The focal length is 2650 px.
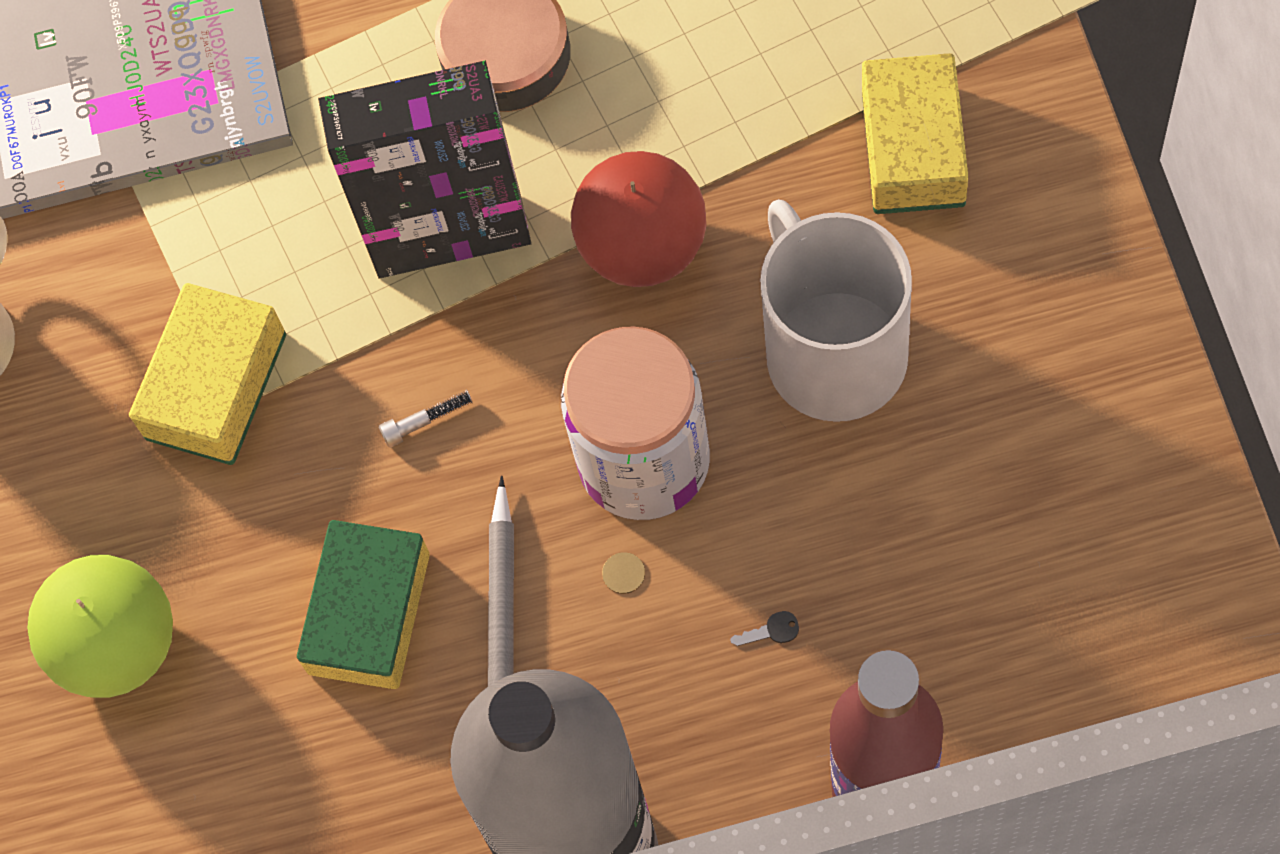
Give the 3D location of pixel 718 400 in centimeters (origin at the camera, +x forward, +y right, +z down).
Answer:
(162.9, 4.8, -1.6)

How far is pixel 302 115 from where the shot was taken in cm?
172.2

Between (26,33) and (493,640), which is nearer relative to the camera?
(493,640)

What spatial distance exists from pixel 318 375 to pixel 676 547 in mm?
253

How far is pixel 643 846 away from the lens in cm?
144.0

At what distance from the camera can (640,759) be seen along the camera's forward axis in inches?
61.01

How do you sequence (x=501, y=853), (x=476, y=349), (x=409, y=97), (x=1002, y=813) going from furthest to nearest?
(x=476, y=349) → (x=409, y=97) → (x=501, y=853) → (x=1002, y=813)

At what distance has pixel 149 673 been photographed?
155.5cm

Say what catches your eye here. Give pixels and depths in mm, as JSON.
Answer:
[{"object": "bolt", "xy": [420, 419], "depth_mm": 1626}, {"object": "bottle", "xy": [883, 726], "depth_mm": 1344}]

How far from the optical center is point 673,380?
59.28 inches

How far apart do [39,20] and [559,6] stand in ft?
1.14

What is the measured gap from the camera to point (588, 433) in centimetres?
149.9

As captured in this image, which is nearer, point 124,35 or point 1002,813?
point 1002,813

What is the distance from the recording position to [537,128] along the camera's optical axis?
1.71m

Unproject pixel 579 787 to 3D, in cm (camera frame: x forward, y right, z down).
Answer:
(128.5, -2.9, 17.5)

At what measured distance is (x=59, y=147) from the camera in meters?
1.71

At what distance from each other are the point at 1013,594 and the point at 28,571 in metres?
0.60

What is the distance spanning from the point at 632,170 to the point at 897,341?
0.20 metres
